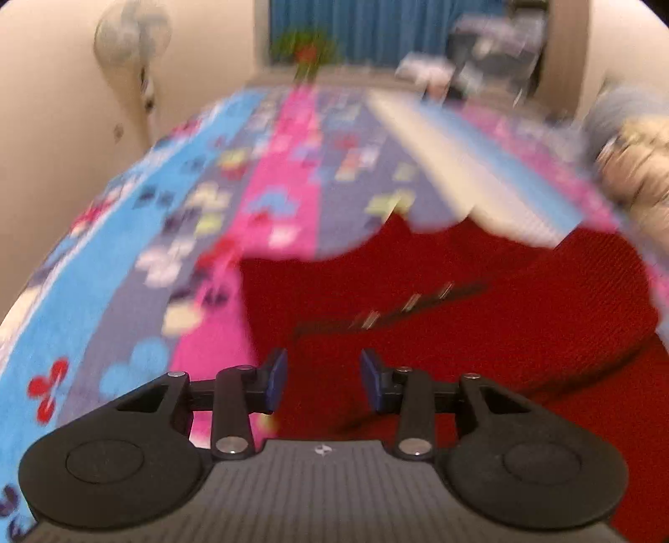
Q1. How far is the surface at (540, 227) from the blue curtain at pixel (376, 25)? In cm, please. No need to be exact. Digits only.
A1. 220

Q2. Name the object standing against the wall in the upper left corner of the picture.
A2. It is a white fan.

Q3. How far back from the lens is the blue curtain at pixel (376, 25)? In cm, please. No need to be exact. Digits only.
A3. 170

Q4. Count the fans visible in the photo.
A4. One.

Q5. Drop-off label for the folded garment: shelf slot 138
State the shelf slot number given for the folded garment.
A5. Slot 138.

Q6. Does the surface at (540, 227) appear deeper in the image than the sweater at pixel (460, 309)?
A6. Yes

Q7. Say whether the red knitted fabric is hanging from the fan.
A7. No, it isn't.

